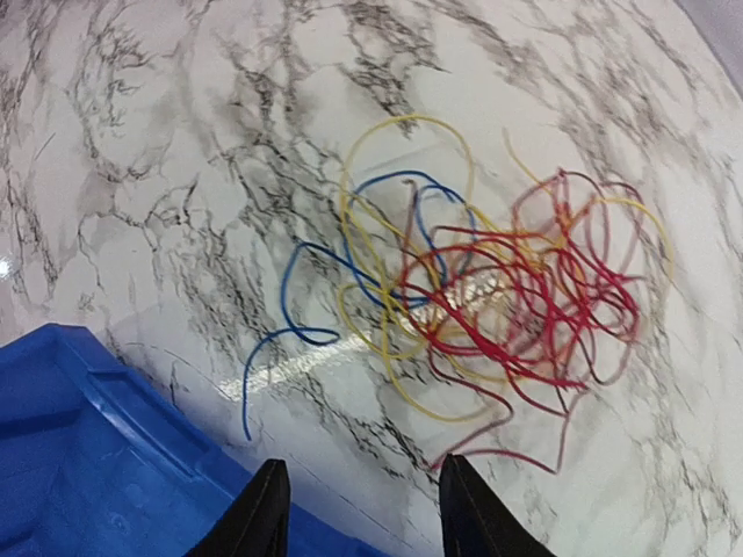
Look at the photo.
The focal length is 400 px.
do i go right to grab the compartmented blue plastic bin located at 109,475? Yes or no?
No

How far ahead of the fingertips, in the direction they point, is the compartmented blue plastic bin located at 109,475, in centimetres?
6.6

